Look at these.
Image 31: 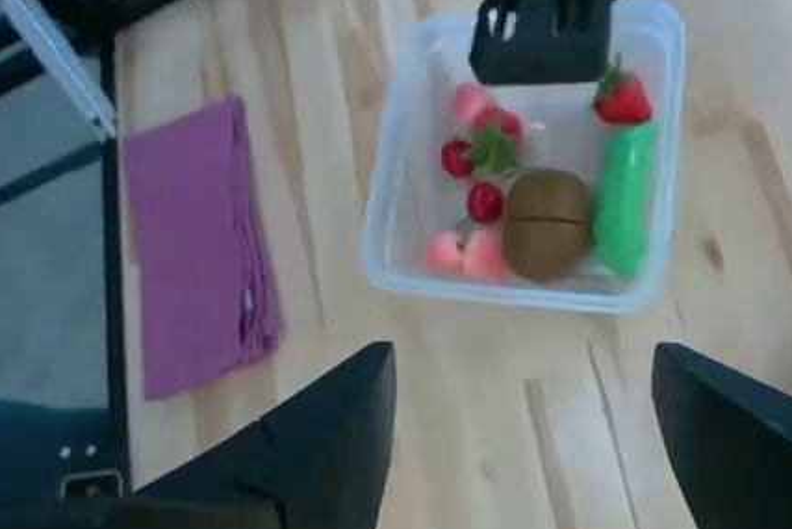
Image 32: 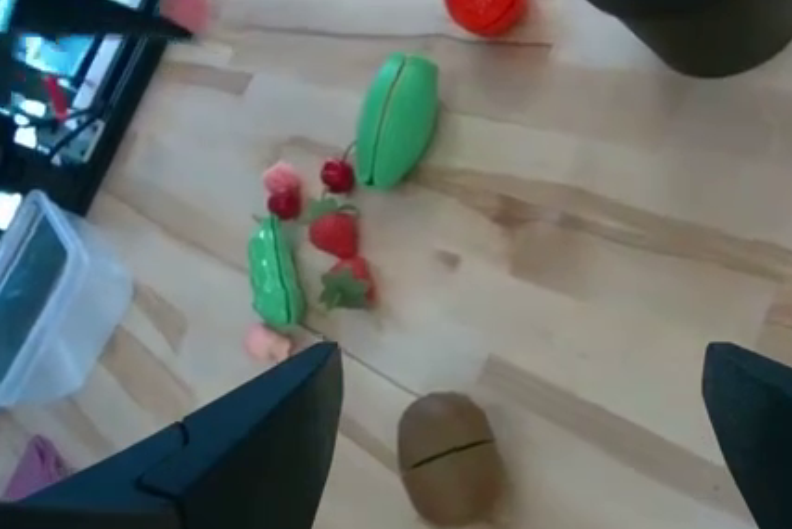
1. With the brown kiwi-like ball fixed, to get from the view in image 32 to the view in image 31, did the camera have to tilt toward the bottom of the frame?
Yes
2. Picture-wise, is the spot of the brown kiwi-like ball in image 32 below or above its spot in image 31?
Below
